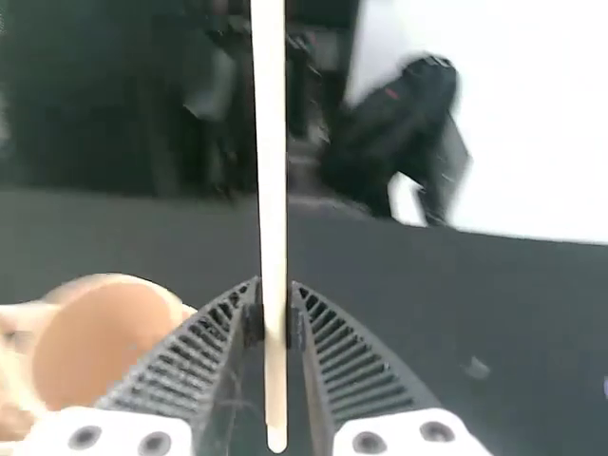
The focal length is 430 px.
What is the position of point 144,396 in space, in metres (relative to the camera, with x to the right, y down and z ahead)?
(-0.030, 0.034, 0.085)

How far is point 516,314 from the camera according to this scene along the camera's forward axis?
16.32 inches

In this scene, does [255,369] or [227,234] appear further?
[227,234]

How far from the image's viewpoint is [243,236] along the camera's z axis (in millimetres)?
475

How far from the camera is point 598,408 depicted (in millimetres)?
356

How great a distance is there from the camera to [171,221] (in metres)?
0.49

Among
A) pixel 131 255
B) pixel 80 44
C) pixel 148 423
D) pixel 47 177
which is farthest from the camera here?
pixel 47 177

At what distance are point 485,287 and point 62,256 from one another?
0.43 metres

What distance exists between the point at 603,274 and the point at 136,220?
502mm

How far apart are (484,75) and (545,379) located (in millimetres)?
807

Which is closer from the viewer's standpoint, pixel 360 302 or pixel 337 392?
pixel 337 392

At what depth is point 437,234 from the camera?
1.574 ft

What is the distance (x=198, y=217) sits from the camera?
49.3cm

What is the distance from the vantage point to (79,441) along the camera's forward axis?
2.90 inches

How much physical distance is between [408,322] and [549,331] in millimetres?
130

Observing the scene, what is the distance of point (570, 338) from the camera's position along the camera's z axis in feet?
1.31

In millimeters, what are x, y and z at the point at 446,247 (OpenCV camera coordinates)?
(159, 28, 467)
